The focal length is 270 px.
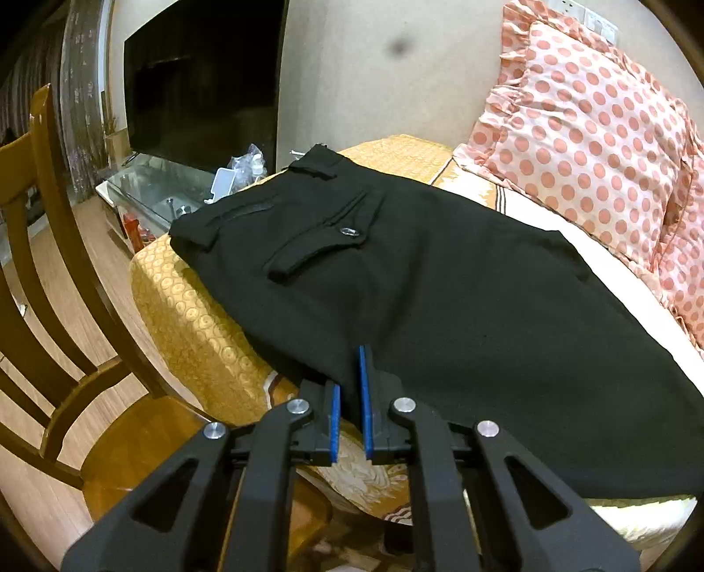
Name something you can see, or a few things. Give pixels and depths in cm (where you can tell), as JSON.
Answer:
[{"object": "wooden chair", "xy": [61, 308]}, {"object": "buttoned back pocket", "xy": [325, 246], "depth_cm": 14.6}, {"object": "glass stand", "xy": [162, 188]}, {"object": "television", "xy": [198, 88], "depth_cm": 55.7}]

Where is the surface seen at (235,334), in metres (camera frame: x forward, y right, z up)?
(0.142, -0.065, -0.025)

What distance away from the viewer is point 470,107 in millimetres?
464

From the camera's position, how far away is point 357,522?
522mm

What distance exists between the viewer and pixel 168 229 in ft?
2.380

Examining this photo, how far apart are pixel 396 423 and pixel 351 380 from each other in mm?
30

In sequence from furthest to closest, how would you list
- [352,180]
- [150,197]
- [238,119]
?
[150,197]
[238,119]
[352,180]

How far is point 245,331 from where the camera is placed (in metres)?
0.113

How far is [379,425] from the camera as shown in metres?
0.071

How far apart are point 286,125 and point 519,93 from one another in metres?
0.660

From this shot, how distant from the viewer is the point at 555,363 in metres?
0.131

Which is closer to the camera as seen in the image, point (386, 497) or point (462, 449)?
point (462, 449)

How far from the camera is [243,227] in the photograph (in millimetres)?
153

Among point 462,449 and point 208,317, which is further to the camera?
point 208,317

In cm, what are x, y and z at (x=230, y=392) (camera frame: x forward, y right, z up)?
(15.7, -7.9, -6.7)

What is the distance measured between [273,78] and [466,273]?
605 mm

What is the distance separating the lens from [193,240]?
14.3 centimetres

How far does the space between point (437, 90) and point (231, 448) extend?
0.690 meters
